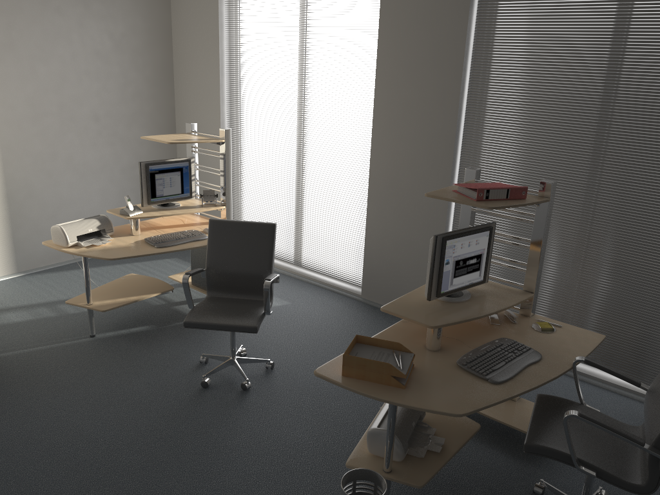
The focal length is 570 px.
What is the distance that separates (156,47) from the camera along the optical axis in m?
6.27

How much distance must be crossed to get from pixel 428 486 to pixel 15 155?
4.72 meters

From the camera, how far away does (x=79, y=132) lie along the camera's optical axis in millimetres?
5827

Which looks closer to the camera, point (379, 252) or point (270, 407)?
point (270, 407)

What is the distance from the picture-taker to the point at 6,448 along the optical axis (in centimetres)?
323

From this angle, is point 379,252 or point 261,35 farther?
point 261,35

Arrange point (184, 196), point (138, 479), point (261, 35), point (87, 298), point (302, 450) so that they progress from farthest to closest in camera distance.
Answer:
point (261, 35) → point (184, 196) → point (87, 298) → point (302, 450) → point (138, 479)

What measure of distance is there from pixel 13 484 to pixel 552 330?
9.98 ft

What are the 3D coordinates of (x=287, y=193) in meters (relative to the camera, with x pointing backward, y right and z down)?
(-5.86, -0.44, -0.55)

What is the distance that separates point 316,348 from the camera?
451 centimetres

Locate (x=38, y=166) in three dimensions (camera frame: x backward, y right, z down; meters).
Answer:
(-5.59, -2.85, -0.79)

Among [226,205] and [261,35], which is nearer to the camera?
[226,205]

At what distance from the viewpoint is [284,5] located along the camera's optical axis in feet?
18.1

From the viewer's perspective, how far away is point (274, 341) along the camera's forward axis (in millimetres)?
4594

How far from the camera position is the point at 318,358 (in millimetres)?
4355

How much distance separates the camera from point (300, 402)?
12.4 ft

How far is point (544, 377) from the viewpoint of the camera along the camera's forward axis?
2.81m

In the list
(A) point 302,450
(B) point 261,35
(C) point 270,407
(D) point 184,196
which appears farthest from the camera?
(B) point 261,35

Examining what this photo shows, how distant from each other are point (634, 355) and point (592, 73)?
198 centimetres

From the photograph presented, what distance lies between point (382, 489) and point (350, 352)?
0.64 metres

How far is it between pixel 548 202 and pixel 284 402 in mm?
2079

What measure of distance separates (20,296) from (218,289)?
2.28 metres

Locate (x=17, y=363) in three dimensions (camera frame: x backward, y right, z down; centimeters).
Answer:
(-411, -225, 83)
